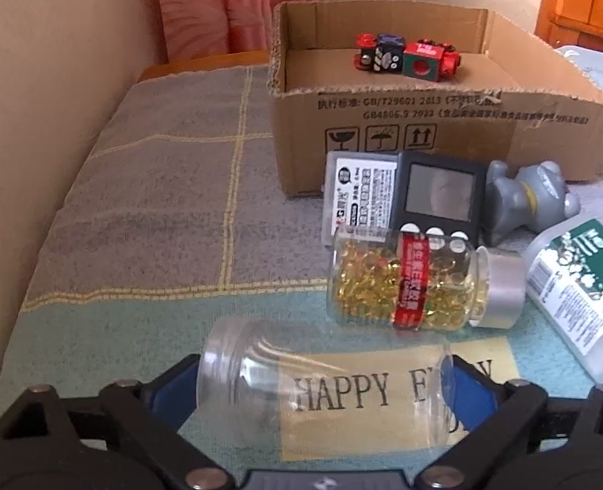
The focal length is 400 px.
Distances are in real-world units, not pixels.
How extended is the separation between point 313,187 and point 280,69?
3.24 inches

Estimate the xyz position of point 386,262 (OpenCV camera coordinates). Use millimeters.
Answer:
(37, 8, 175)

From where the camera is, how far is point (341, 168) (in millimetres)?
229

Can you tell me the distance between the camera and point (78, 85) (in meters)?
0.316

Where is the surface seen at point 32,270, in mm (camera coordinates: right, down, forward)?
(-197, 16, 247)

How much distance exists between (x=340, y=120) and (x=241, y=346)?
14.6 cm

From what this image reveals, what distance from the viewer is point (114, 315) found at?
0.687 feet

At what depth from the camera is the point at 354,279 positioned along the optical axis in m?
0.177

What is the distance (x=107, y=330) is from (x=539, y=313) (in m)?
0.242

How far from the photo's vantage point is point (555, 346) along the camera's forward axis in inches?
7.11

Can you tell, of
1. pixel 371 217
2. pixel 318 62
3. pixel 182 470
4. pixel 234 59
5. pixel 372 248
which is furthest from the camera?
pixel 234 59

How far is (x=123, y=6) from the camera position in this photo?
39.1 centimetres

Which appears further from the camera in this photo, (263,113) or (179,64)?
(179,64)

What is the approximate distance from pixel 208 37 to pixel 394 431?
558 millimetres

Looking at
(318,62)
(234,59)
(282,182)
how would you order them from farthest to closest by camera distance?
(234,59)
(318,62)
(282,182)

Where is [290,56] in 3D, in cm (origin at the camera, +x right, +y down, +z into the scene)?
(-1.4, -20.1, 39.9)

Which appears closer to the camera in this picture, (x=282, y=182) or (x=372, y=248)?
(x=372, y=248)

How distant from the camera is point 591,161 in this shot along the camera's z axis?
0.807 ft

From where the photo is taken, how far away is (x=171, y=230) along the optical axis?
0.250 meters

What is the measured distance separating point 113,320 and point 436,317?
0.171 meters

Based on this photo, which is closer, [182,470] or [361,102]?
[182,470]

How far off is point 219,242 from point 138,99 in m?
0.242

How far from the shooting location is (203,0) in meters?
0.469
